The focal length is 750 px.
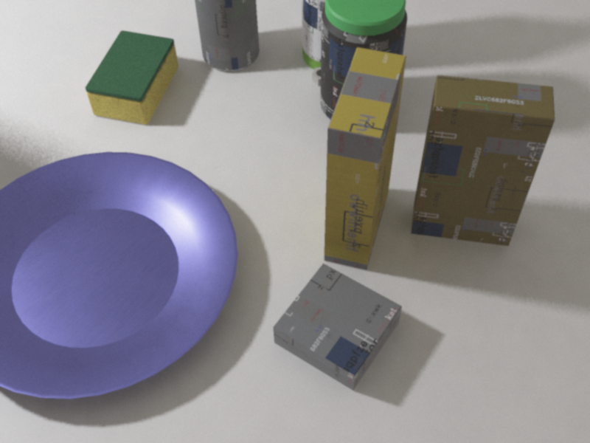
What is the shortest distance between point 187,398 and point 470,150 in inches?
12.04

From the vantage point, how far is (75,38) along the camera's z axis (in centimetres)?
88.8

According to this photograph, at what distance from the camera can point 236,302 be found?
2.177 ft

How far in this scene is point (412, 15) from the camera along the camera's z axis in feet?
2.966

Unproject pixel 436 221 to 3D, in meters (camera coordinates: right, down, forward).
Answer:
(0.130, 0.000, 0.685)

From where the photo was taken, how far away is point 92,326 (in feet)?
2.120

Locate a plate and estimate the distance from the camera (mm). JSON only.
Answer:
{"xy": [108, 272], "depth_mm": 680}

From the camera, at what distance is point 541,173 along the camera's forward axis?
74.9 centimetres

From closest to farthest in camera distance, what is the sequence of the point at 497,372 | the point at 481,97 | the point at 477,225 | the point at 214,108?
1. the point at 481,97
2. the point at 497,372
3. the point at 477,225
4. the point at 214,108

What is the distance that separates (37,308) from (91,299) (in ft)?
0.154

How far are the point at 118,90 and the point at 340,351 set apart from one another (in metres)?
0.369

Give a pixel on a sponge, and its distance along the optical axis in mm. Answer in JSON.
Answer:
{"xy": [133, 77], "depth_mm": 786}

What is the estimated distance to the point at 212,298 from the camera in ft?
2.111

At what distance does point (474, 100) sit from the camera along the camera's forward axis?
577 mm

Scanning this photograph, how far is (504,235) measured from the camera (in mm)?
684

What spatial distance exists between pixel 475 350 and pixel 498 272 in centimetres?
8.4

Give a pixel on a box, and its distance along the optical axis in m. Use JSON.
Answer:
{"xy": [361, 156], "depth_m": 0.564}

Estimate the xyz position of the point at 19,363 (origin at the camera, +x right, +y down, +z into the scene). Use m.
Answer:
(-0.227, 0.117, 0.614)

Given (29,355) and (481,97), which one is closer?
(481,97)
